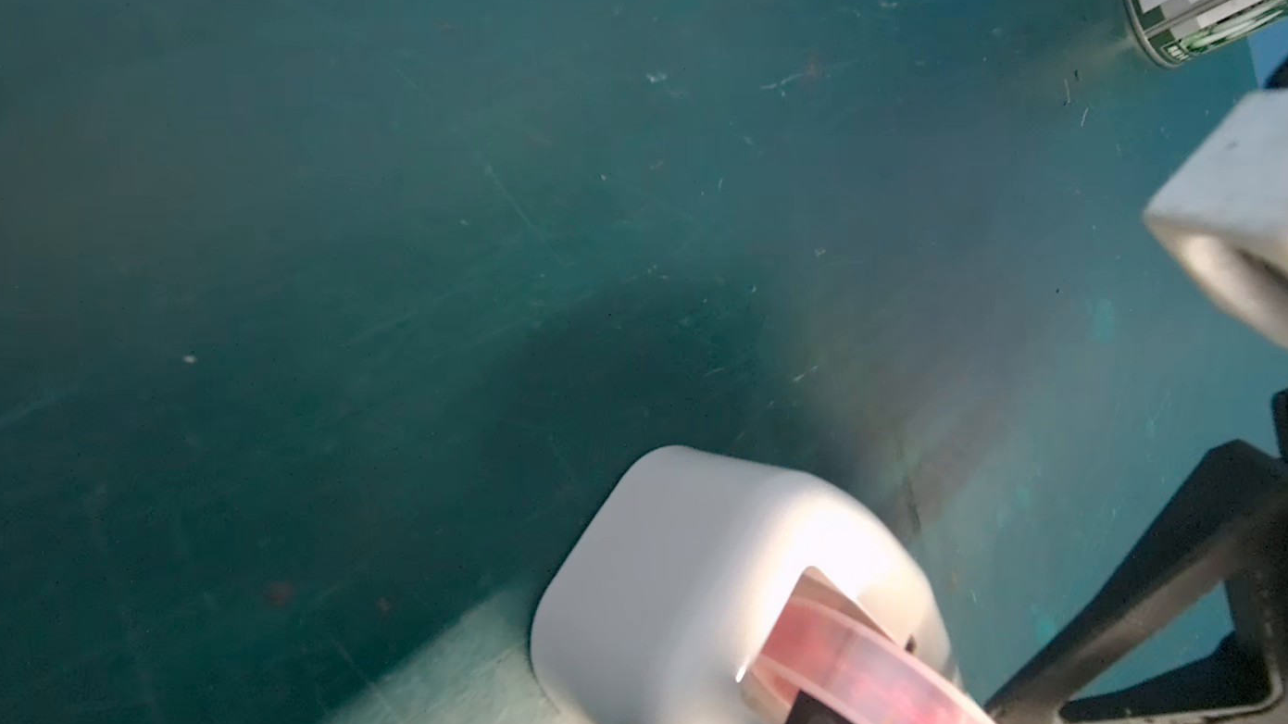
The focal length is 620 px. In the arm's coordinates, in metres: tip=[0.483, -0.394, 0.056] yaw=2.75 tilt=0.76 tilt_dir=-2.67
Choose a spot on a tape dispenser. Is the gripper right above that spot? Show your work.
Tape dispenser: pixel (669, 570)
Going straight down, the gripper lands at: (724, 701)
Offset right in the picture ~ -0.005 m
Offset up in the picture ~ 0.016 m
Picture right, in the arm's axes = (cos(yaw), sin(yaw)) = (cos(2.75), sin(2.75)) = (-0.924, 0.382)
Picture up, in the arm's axes = (-sin(yaw), cos(yaw)) = (-0.382, -0.924)
Move = offset right * picture right + offset up * picture up = -0.005 * (-0.924, 0.382) + 0.016 * (-0.382, -0.924) = (-0.001, -0.017) m
Target = tip + move = (0.483, -0.394) + (-0.001, -0.017) = (0.482, -0.411) m
Distance to move = sqrt((-0.001)**2 + (-0.017)**2) = 0.017 m
Lined up (within 0.02 m)? 0.017 < 0.02, so yes
